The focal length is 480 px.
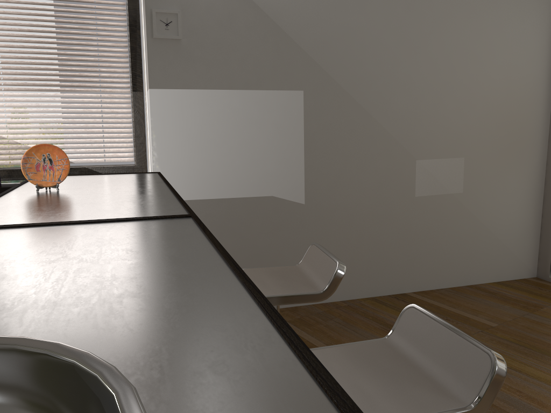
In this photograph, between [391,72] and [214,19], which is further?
[391,72]

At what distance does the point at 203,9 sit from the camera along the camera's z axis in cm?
319

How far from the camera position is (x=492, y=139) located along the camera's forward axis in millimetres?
4055

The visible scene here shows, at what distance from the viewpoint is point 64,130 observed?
334 cm

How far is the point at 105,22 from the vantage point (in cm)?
331

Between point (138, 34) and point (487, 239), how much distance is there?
10.9 feet

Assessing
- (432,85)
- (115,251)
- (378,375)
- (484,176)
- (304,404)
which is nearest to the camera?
(304,404)

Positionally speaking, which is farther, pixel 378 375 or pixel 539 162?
pixel 539 162

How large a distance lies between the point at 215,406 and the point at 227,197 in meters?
3.03

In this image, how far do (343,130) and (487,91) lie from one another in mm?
1339

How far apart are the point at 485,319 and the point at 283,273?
2.08 meters

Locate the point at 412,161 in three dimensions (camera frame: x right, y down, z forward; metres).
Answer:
(1.11, -0.36, 3.86)

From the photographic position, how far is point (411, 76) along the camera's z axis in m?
3.73

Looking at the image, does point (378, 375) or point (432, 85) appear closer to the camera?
point (378, 375)

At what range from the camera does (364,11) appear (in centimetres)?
353

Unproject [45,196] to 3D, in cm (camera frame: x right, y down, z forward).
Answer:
(-88, -4, 182)

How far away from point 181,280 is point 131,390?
536 millimetres

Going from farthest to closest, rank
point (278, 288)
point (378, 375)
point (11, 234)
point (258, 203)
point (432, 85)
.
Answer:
point (432, 85) > point (258, 203) > point (278, 288) > point (378, 375) > point (11, 234)

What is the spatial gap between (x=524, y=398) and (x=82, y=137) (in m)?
3.16

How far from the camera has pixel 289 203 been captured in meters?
3.59

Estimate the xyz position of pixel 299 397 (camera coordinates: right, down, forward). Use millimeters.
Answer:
(23, 180, 451)

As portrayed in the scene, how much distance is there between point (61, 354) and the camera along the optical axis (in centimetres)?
32

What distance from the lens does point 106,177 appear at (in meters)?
2.52
